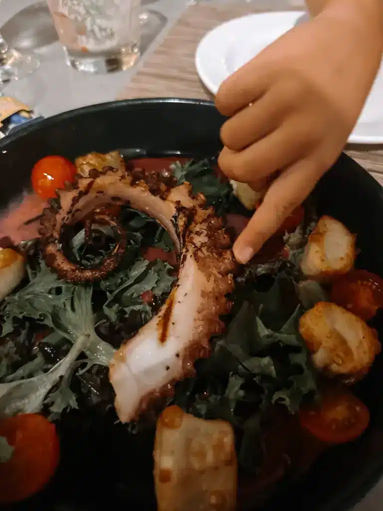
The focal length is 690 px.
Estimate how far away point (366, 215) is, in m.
0.329
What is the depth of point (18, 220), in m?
0.367
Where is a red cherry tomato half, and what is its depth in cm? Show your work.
Location: (336, 417)
Edge pixels: (299, 420), (369, 414)
Size in pixels = √((369 - 299)² + (420 - 414)²) = 70 px
Actual size ≈ 2.8 cm
Depth = focal length · actual size / size in pixels = 690 · 2.8 / 70 = 27.6 cm
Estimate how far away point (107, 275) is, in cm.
32.1
